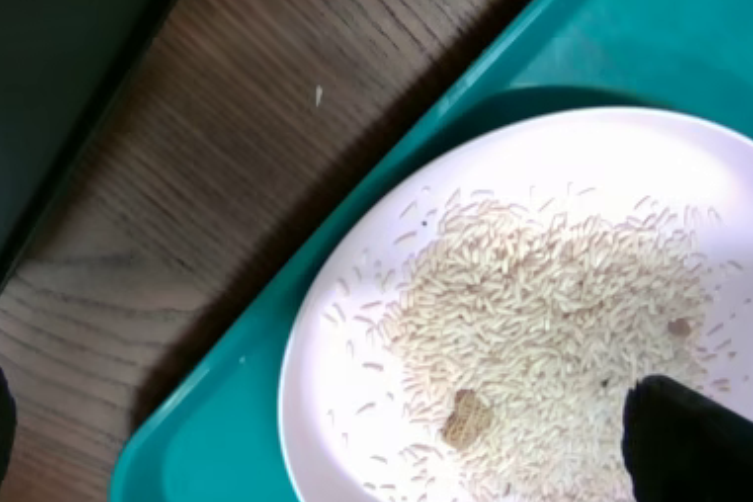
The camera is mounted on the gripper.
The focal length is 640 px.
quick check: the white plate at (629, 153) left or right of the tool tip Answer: right
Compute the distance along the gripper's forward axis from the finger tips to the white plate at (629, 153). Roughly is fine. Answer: roughly 0.11 meters
